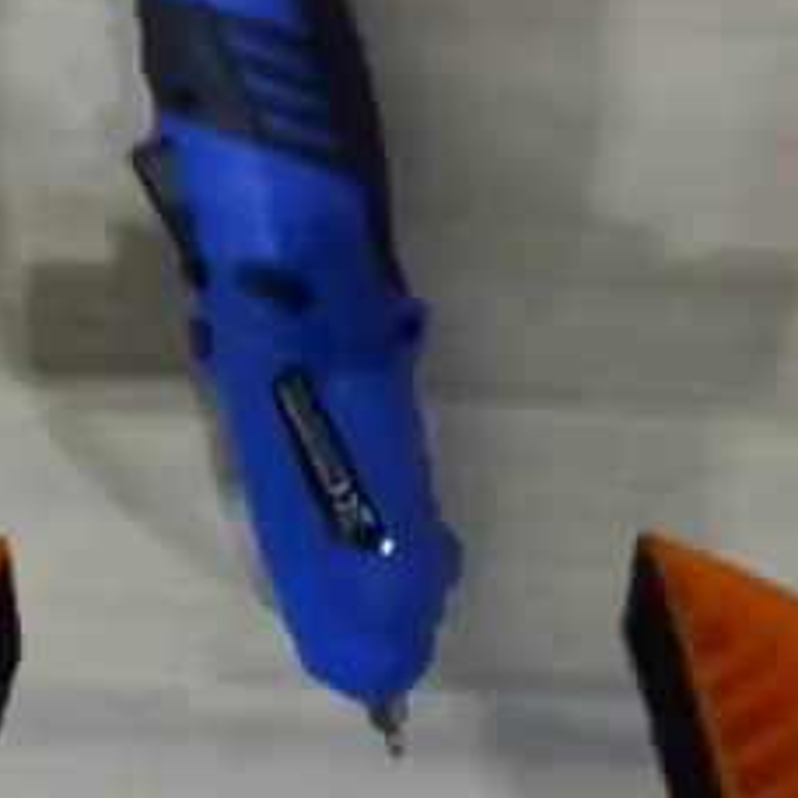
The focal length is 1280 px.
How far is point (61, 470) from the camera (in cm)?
34.0
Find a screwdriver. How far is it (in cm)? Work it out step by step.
Pixel: (281, 365)
Opposite edges: (193, 339), (408, 291)
Span in the image = √((408 − 193)² + (339 − 291)²) = 220 px
True span ≈ 5.1 cm
Depth = focal length × true span ÷ span in the image = 1280 × 5.1 ÷ 220 = 29.7 cm
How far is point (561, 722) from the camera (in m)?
0.38
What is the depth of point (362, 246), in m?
0.28
